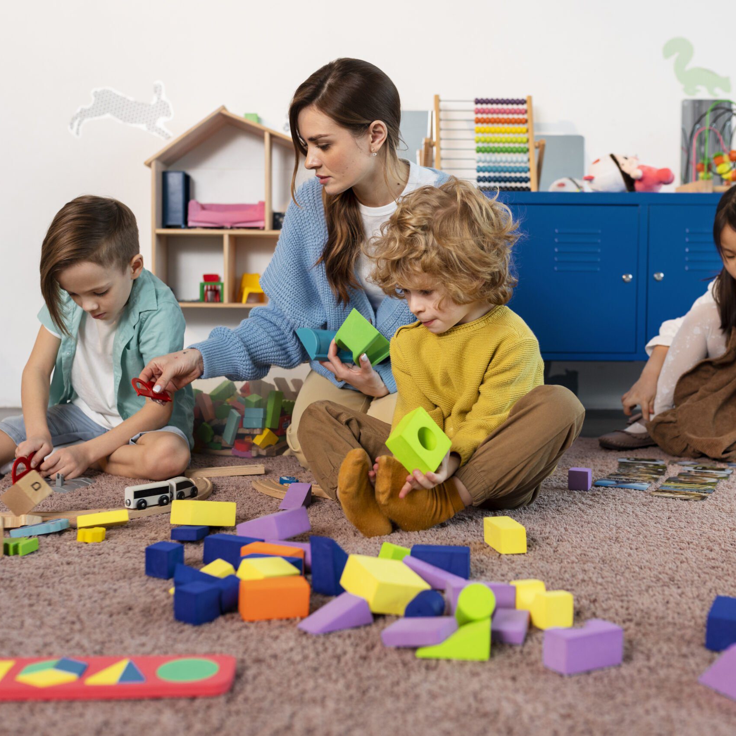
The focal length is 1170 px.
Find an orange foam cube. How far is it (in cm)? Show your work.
Position in the image: (274, 598)
Opposite edges: (238, 602), (309, 595)
Size in pixels = √((309 - 238)² + (602 - 595)²) = 71 px
Actual size ≈ 9.9 cm
Depth = focal length · actual size / size in pixels = 1170 · 9.9 / 71 = 163.1 cm
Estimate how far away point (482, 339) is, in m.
2.15
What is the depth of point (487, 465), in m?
2.09
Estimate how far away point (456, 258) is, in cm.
205.6
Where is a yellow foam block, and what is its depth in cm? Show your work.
Position in the image: (382, 583)
Opposite edges: (341, 573), (427, 589)
Size in pixels = √((427 - 341)² + (589 - 573)²) = 87 px
Actual size ≈ 12.1 cm
Depth = focal length · actual size / size in pixels = 1170 · 12.1 / 87 = 162.7 cm
